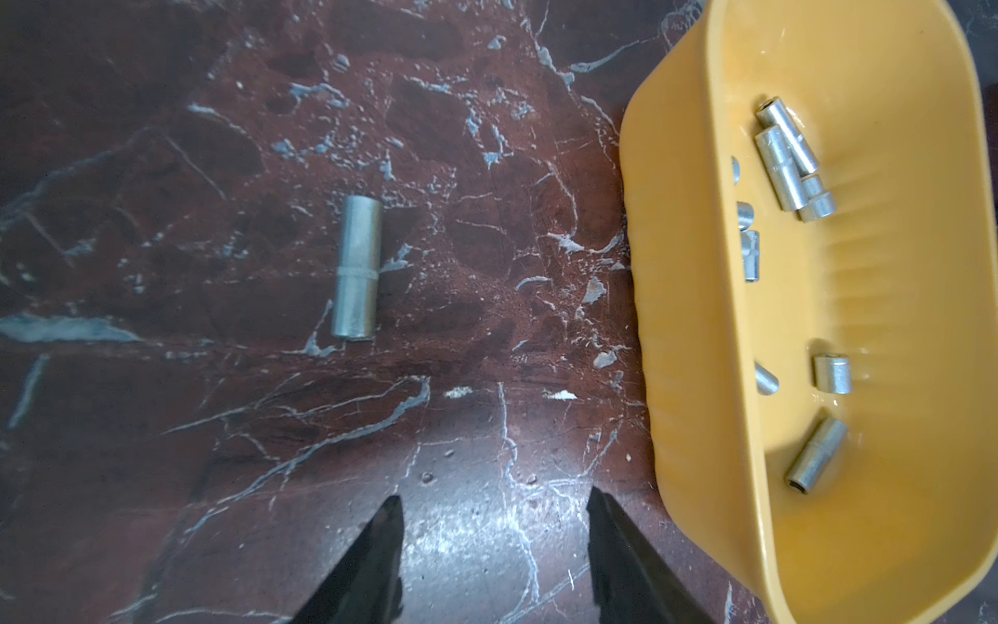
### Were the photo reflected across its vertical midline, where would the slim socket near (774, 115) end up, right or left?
left

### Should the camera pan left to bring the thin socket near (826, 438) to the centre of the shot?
no

